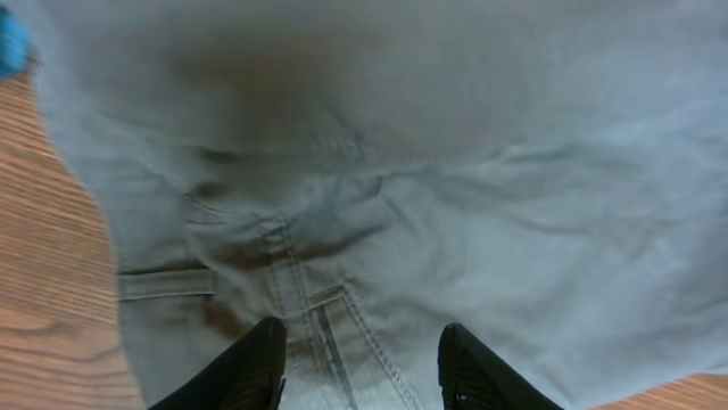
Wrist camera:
**Question:** right of the claw: the grey fabric at <418, 165>? Answer yes or no.
**Answer:** Yes.

**Question:** Based on the wrist camera, what up or down move of the end effector aligns it with the grey fabric at <418, 165> in centimeters?
**Answer:** 0.2 centimetres up.

**Question:** Teleop check — nudging the hand 6.9 centimetres forward, would it still be short of the grey fabric at <418, 165>? Answer yes or no.
**Answer:** Yes.

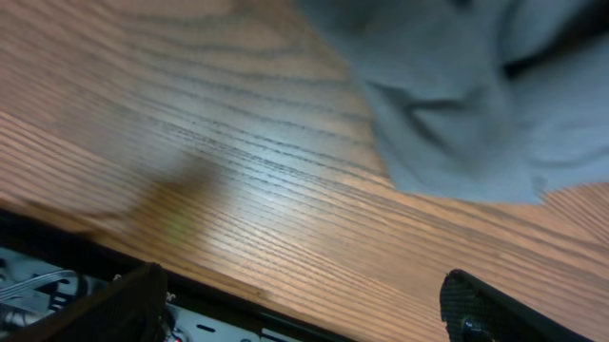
**Question:** right of the claw: the grey fabric at <466, 136>? Answer yes or no.
**Answer:** Yes.

**Question:** Based on the wrist camera, what up or down move of the end effector aligns it with the grey fabric at <466, 136> in centimeters?
**Answer:** 1.3 centimetres up.

**Question:** Teleop check — nudging the hand 4 centimetres forward, would it still be short of the grey fabric at <466, 136>? Answer yes or no.
**Answer:** Yes.

